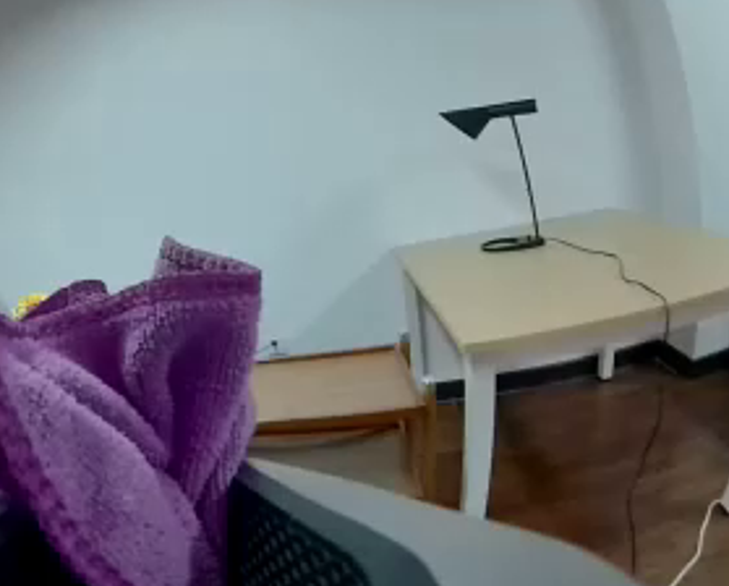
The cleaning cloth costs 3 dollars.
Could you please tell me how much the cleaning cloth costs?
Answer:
3 dollars
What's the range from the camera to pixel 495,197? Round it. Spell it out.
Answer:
Five feet
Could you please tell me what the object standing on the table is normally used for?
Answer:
It is normally used to light up a desk or work area.
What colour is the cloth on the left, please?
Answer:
Purple
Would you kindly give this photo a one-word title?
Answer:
Workspace
